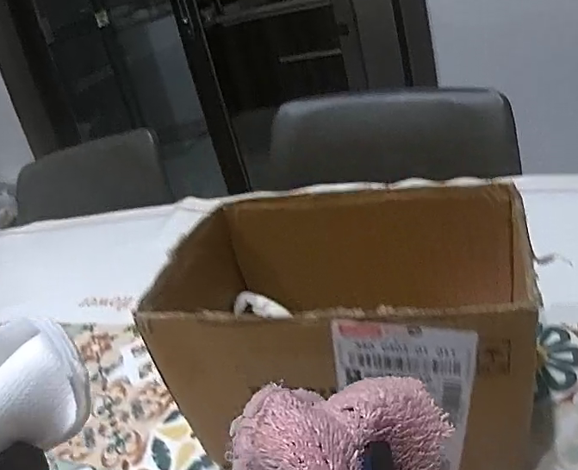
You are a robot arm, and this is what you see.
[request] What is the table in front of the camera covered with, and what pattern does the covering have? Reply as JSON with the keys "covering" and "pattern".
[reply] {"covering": "tablecloth", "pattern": "floral"}
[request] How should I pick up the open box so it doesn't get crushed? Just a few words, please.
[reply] Grip one wall gently
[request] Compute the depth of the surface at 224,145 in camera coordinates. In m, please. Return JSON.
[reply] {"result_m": 1.846}
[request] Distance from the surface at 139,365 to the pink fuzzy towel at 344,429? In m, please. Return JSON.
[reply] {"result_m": 0.453}
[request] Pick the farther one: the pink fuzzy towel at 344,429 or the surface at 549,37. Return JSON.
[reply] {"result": "surface at 549,37"}
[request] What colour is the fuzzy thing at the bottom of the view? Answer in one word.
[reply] Pink
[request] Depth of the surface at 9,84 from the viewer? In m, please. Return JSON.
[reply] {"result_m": 1.845}
